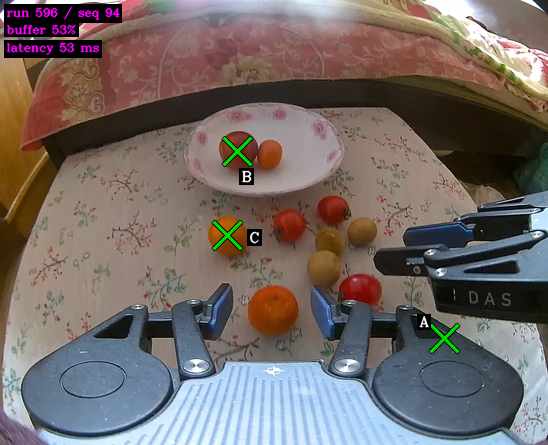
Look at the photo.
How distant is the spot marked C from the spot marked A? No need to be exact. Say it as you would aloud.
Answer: Seventeen centimetres
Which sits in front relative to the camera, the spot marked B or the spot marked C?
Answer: The spot marked C
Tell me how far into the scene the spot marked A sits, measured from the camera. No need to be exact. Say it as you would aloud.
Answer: Six centimetres
